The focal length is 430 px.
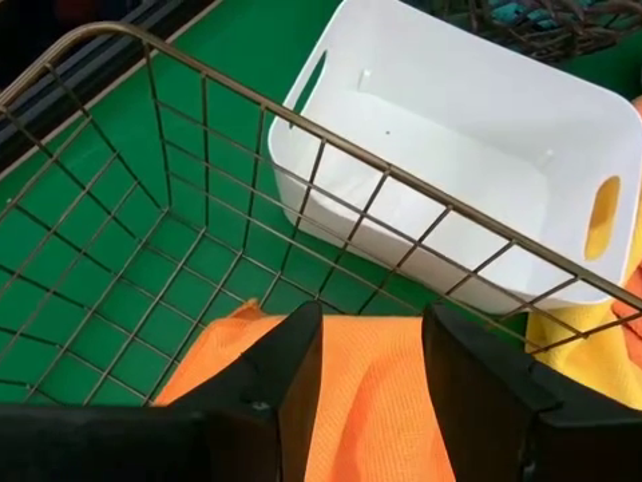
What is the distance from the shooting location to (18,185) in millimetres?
284

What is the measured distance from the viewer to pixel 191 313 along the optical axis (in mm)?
271

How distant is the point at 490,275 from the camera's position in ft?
0.96

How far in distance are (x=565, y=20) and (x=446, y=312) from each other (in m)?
0.23

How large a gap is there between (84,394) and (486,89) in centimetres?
31.2

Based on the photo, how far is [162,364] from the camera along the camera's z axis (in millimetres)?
259

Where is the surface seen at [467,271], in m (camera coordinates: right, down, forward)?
(0.066, 0.014, 0.196)

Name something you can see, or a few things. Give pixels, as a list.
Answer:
- dark wire-grid basket (90, 241)

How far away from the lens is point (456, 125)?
0.32m

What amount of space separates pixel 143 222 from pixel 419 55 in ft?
0.69

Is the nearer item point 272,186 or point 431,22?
point 431,22

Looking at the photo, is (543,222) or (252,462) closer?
(252,462)

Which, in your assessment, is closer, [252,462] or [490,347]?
[252,462]

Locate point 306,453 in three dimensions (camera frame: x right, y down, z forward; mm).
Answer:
(-3, 41, 83)

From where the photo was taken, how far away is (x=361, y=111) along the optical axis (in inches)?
12.85

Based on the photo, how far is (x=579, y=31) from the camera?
251 mm

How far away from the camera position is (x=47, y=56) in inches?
6.59

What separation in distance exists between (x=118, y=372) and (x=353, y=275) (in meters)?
0.15
